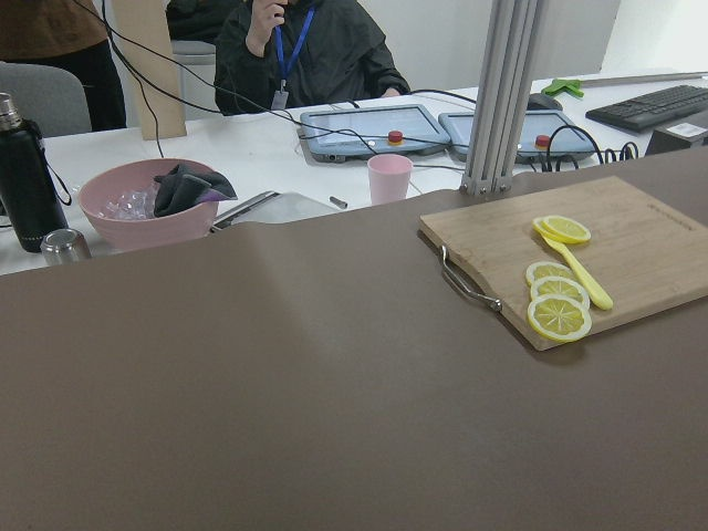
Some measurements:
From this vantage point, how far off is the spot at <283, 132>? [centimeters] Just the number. 118.2
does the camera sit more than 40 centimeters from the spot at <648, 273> Yes.
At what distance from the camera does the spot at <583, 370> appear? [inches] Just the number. 18.5
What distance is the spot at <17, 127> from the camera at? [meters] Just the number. 0.686
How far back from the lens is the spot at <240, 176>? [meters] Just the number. 1.000
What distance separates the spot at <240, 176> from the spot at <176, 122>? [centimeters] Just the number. 25.0
